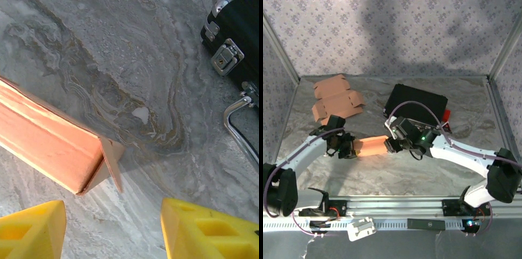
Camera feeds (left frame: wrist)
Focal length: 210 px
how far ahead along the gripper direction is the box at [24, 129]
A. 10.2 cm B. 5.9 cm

B.

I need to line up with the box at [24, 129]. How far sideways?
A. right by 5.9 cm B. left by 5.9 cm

B.

